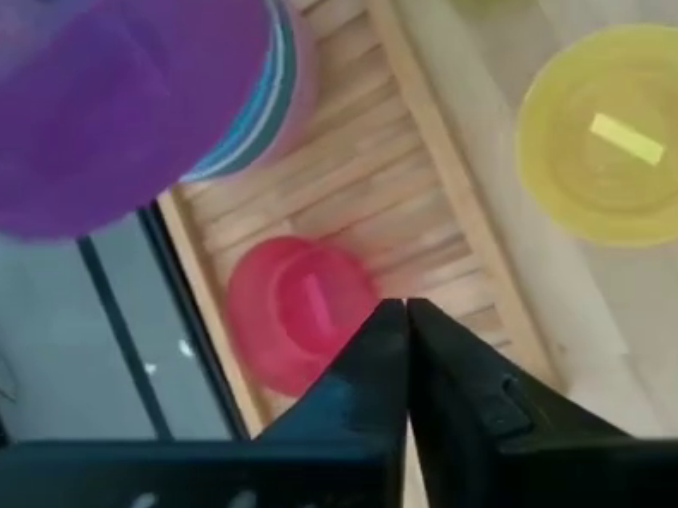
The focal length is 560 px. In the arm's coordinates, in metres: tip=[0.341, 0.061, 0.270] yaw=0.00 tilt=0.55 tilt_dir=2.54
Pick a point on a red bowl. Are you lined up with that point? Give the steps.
Red bowl: pixel (296, 309)
Where the gripper would land: (578, 239)
Offset right in the image ~ -0.212 m
Offset up in the image ~ -0.063 m
Image right, in the arm's axes = (cos(yaw), sin(yaw)) = (cos(0.00), sin(0.00)) = (1.000, 0.000)
Image up, in the arm's axes = (-sin(yaw), cos(yaw)) = (0.000, 1.000)
Move = offset right * image right + offset up * image up = -0.212 * (1.000, 0.000) + (-0.063) * (0.000, 1.000) = (-0.212, -0.063) m
Target = tip + move = (0.341, 0.061) + (-0.212, -0.063) = (0.129, -0.002) m
Length of the move = sqrt((-0.212)**2 + (-0.063)**2) = 0.221 m
Lined up (within 0.02 m)? 0.221 >= 0.02, so no
